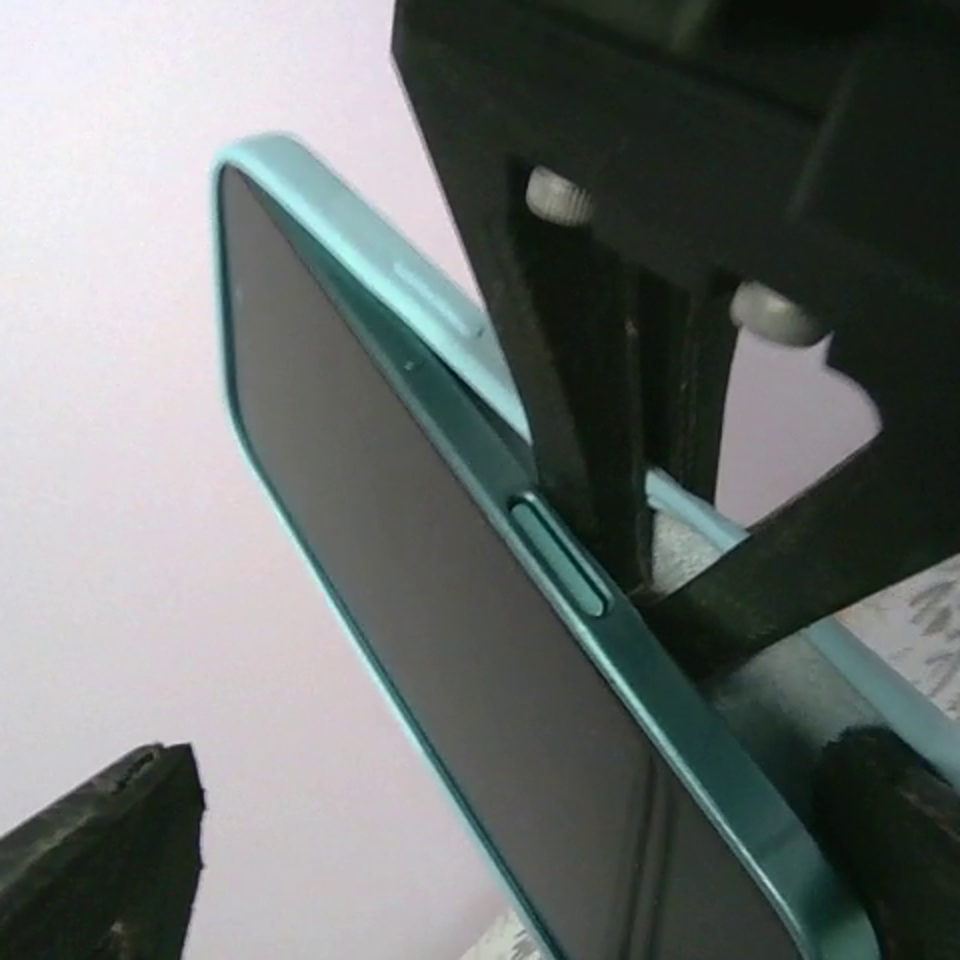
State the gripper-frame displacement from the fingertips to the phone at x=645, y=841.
0.6 inches right; 0.4 inches down; 0.1 inches forward
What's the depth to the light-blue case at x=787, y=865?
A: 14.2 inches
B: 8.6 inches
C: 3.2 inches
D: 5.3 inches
C
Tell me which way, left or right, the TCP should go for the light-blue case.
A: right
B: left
A
